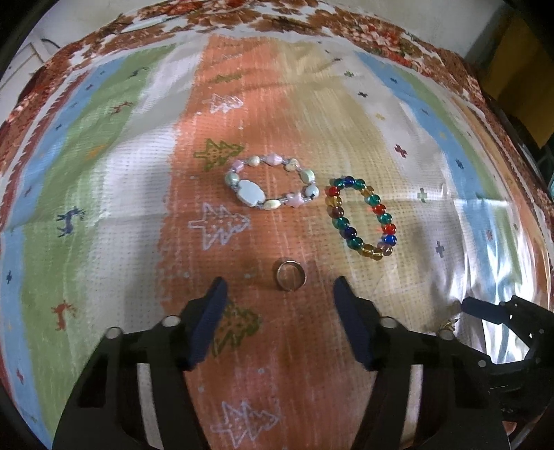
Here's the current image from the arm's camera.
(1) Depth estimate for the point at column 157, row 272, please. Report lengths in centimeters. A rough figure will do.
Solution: 12 cm
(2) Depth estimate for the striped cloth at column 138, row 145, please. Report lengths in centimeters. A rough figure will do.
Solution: 15 cm
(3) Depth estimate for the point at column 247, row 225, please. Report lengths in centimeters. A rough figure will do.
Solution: 14 cm
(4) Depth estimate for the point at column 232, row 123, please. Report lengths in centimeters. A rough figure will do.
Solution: 18 cm
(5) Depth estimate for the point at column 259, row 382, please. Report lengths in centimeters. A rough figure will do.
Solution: 10 cm
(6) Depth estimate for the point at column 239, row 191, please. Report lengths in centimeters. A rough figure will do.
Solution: 15 cm
